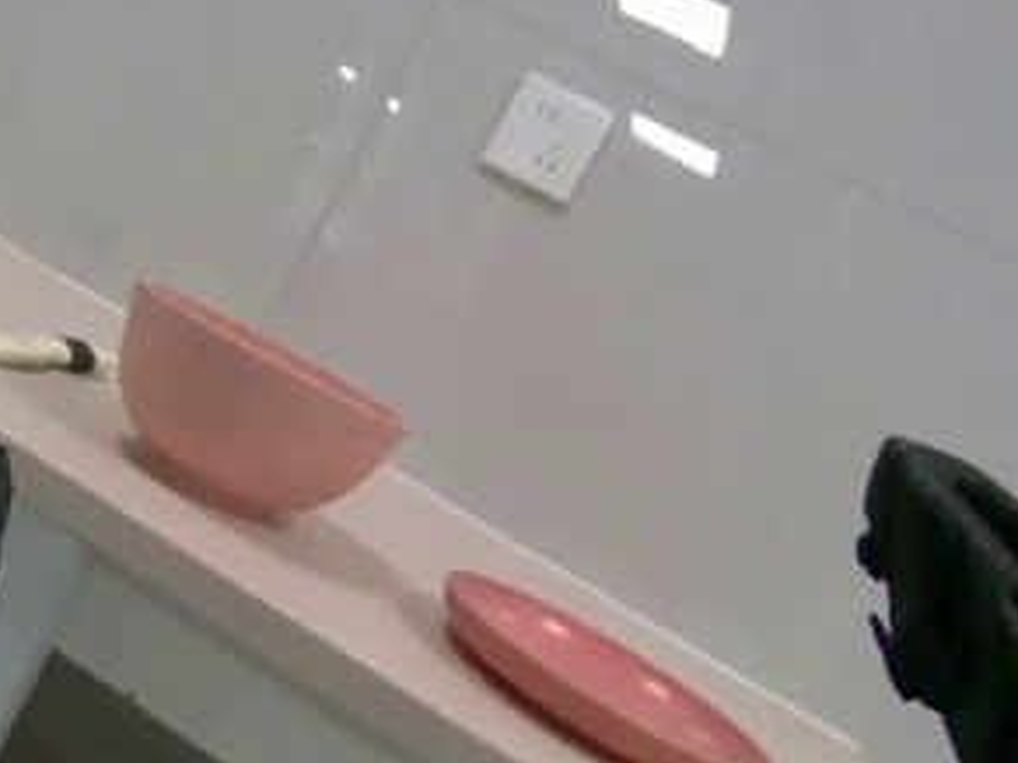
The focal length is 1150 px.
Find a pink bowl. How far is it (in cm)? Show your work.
Position in the image: (271, 435)
Endpoints: (119, 354), (355, 484)
Apparent size = √((355 − 119)² + (484 − 354)²) = 269 px
Real size ≈ 12.2 cm
Distance from the camera = focal length × real size ÷ apparent size = 1150 × 12.2 ÷ 269 = 52.2 cm
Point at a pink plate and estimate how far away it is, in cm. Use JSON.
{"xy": [526, 656], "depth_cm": 46.4}
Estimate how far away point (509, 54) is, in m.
0.953
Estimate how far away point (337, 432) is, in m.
0.480
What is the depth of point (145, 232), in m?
1.083
